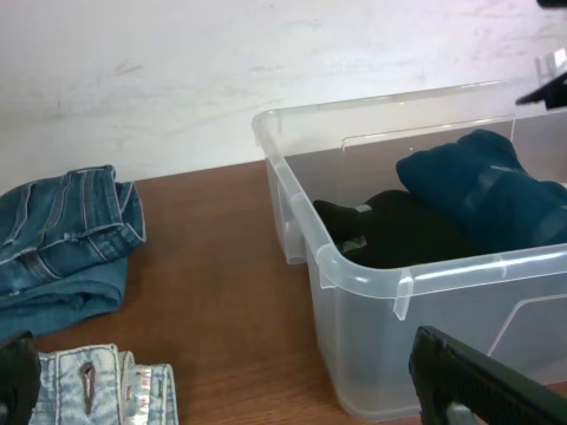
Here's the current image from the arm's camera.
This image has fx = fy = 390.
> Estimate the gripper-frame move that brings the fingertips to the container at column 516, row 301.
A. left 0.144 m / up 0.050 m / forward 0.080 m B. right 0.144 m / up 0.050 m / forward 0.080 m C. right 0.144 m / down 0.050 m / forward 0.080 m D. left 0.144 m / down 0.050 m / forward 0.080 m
C.
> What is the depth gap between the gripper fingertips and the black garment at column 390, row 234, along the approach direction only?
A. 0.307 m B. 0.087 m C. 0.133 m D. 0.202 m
D.
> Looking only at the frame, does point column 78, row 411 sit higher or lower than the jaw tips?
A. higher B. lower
B.
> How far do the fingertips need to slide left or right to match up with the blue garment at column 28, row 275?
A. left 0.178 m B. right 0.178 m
A.
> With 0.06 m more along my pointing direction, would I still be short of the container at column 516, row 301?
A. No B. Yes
B.
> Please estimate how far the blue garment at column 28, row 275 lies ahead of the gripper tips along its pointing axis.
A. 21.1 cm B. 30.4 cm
A.
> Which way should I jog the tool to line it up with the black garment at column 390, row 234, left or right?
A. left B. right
B.
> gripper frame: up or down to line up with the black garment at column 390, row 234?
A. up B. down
B.
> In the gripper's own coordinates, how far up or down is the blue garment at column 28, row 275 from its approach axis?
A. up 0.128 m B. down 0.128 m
B.
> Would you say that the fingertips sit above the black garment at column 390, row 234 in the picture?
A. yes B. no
B.
